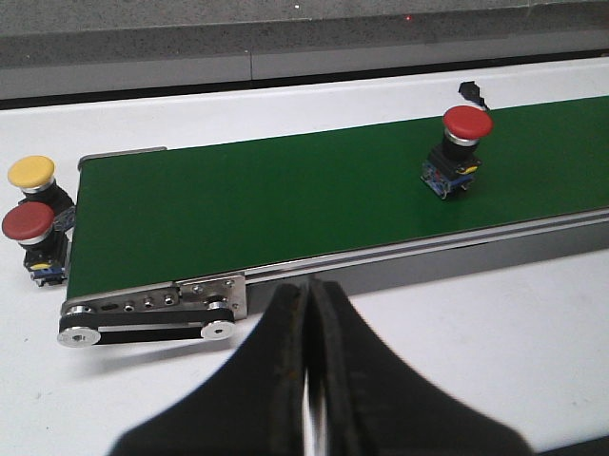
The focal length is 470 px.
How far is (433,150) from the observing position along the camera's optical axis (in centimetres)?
40.0

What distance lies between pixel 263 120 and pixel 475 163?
0.949ft

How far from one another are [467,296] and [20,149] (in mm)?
508

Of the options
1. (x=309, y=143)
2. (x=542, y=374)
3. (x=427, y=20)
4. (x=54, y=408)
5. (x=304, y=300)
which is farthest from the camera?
(x=427, y=20)

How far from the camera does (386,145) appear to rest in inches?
18.13

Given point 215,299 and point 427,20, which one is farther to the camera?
point 427,20

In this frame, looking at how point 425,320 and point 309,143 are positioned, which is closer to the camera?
point 425,320

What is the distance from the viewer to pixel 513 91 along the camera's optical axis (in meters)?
0.649

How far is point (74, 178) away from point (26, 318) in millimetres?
169

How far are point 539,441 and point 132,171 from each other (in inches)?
15.64

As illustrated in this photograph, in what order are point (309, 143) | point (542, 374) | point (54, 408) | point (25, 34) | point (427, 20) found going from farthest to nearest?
point (427, 20), point (25, 34), point (309, 143), point (542, 374), point (54, 408)

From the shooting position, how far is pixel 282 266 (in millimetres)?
368

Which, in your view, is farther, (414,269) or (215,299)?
(414,269)

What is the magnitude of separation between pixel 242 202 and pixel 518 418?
0.277 m

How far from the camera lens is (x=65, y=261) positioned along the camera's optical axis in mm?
411

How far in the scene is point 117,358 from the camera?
0.380 meters

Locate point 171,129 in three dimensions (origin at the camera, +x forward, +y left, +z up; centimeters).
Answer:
(57.0, 16.3, 9.4)

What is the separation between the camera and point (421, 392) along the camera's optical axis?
0.230 feet

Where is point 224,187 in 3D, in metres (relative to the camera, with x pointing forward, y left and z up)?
(0.417, 0.073, 0.017)

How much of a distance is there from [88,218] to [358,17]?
39.5 cm

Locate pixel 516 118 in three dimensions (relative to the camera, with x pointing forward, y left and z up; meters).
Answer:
(0.491, -0.221, 0.093)

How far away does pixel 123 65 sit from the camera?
574 millimetres

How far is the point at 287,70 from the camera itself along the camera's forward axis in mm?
626
